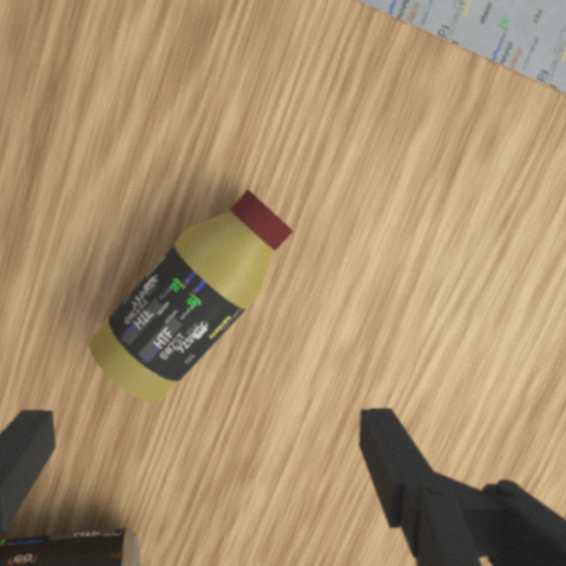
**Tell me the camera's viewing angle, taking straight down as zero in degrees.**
19

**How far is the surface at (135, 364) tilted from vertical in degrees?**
81

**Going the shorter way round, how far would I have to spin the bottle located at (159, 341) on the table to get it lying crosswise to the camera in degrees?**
46

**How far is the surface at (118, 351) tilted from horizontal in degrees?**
33

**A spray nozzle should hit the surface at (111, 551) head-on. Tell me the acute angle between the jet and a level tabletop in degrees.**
5

